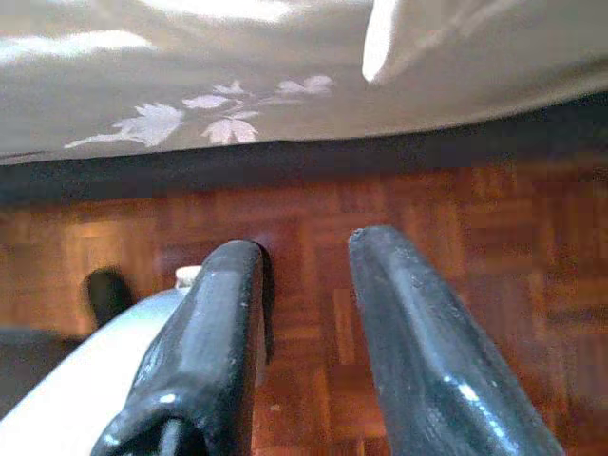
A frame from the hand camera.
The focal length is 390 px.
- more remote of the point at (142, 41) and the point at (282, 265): the point at (282, 265)
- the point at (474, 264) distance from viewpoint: 27.7 in
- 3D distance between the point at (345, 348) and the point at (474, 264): 11.1 in
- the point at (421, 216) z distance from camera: 27.3 in
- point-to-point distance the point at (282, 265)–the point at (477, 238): 14.0 in
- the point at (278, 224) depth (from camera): 26.5 in
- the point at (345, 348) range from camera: 27.3 in
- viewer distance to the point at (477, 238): 27.4 in
